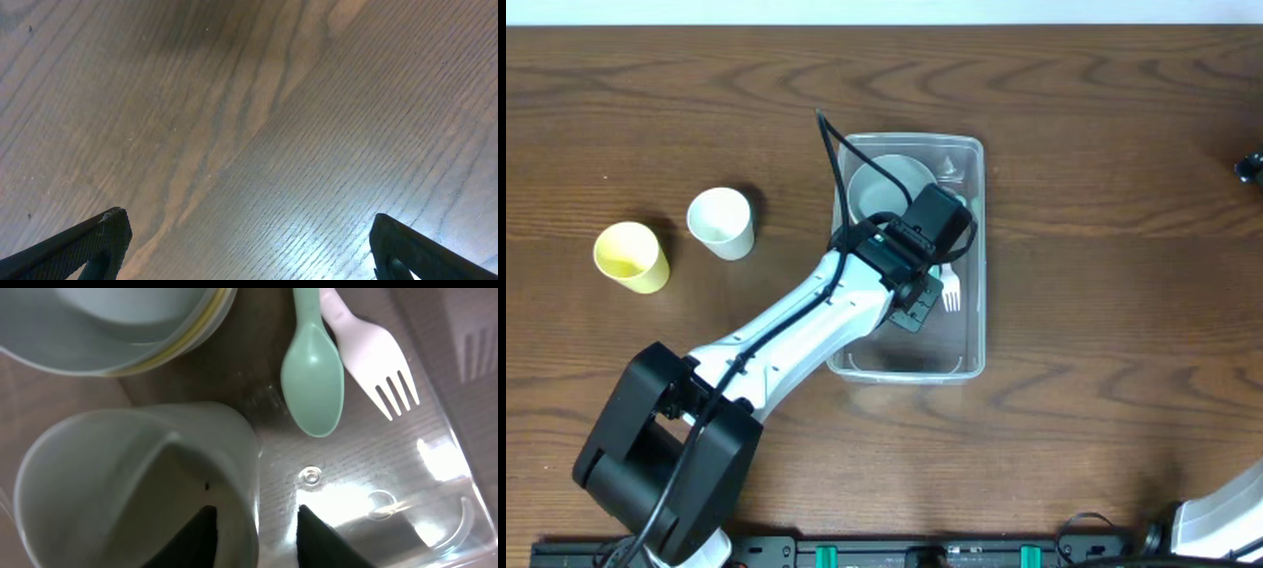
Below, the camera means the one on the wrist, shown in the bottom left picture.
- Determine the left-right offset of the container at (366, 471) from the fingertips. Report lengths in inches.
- 3 inches right.
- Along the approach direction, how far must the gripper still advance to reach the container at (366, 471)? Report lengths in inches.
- 2 inches.
